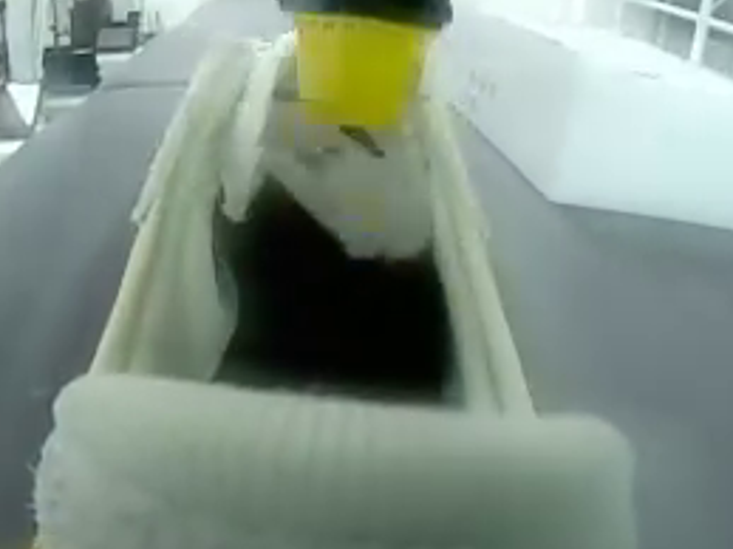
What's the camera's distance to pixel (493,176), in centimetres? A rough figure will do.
41 centimetres

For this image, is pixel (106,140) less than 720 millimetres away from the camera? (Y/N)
Y

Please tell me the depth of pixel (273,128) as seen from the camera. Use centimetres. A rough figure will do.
11 centimetres

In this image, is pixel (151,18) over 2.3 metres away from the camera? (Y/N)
Y

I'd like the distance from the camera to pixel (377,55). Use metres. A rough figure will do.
0.10 metres

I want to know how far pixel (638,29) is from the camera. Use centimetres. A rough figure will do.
438 centimetres

